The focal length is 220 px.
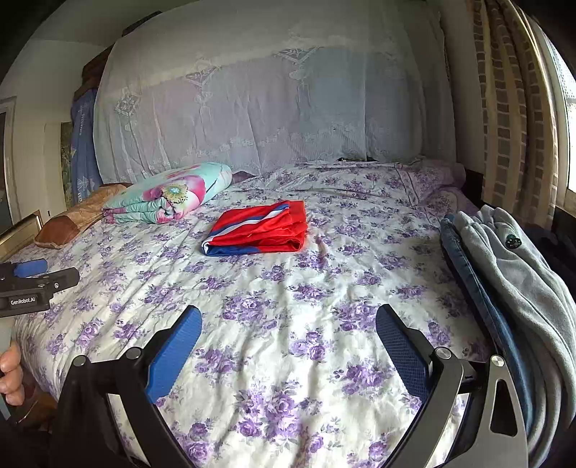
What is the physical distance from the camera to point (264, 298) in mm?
319

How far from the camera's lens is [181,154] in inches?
36.46

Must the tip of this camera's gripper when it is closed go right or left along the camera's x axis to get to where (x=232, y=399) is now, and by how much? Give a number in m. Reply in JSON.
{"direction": "left", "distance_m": 0.057}

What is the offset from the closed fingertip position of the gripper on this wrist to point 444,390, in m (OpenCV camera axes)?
(0.046, 0.008, -0.085)

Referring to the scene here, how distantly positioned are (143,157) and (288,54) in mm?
875

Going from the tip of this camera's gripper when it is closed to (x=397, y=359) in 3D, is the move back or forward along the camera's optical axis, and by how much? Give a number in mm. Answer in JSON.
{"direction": "back", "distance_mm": 50}

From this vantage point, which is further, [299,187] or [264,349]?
[299,187]

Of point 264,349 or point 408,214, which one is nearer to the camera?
point 264,349

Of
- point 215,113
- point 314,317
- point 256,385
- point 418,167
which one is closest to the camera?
point 256,385

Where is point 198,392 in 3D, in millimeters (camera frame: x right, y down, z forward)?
(-93, 149, 176)

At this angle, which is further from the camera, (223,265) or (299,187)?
(299,187)

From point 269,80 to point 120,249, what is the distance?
83.9 centimetres

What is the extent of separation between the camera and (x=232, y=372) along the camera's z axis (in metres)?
0.201

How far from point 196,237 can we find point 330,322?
1.341ft

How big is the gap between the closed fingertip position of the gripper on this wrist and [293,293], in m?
0.200

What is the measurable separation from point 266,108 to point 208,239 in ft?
2.197

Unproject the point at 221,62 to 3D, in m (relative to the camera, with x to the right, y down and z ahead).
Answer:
(-0.308, -0.819, 0.715)

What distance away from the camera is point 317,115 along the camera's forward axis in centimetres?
76.5

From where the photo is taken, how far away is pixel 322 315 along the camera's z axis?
0.285 m

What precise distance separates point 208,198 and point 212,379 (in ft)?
2.326

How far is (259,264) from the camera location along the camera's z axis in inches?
16.00

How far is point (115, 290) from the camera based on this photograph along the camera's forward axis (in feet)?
1.033

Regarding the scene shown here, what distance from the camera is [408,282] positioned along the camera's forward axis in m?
0.335

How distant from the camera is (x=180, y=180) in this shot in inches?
26.67

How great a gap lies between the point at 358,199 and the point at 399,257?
1.170 ft

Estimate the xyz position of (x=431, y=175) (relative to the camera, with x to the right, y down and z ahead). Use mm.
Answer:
(517, -256, 671)

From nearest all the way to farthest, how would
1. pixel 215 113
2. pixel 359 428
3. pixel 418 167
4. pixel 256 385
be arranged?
pixel 359 428
pixel 256 385
pixel 418 167
pixel 215 113
